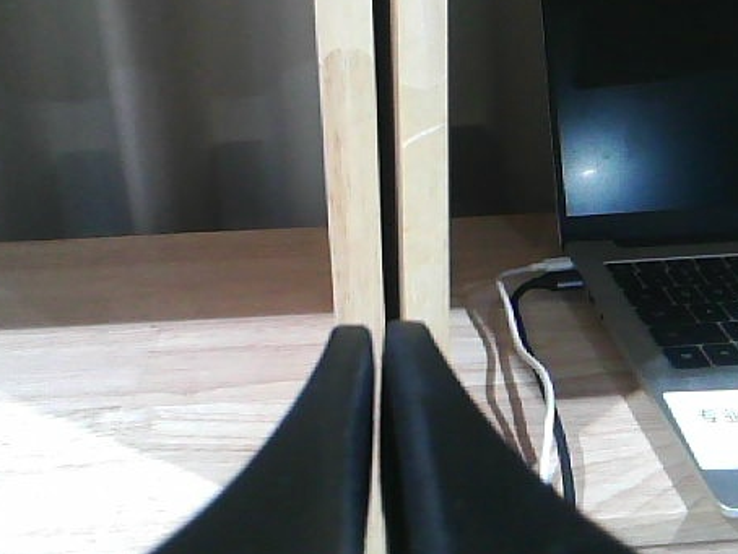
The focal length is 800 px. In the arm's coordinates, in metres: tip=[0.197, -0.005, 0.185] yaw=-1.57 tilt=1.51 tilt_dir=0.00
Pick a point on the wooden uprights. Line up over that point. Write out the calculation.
Wooden uprights: at (348, 67)
Where the gripper would land: below the image
Offset right in the image ≈ -0.006 m
Offset up in the image ≈ 0.141 m
Image right, in the arm's axes = (cos(yaw), sin(yaw)) = (cos(-1.57), sin(-1.57)) = (0.001, -1.000)
Image up, in the arm's axes = (-sin(yaw), cos(yaw)) = (1.000, 0.001)
Move = offset right × image right + offset up × image up = -0.006 × (0.001, -1.000) + 0.141 × (1.000, 0.001) = (0.141, 0.006) m
New position = tip + move = (0.197, -0.005) + (0.141, 0.006) = (0.338, 0.001) m
Distance to move = √(0.141² + 0.006²) = 0.141 m
Lined up already (within 0.02 m)? 0.141 ≥ 0.02, so no
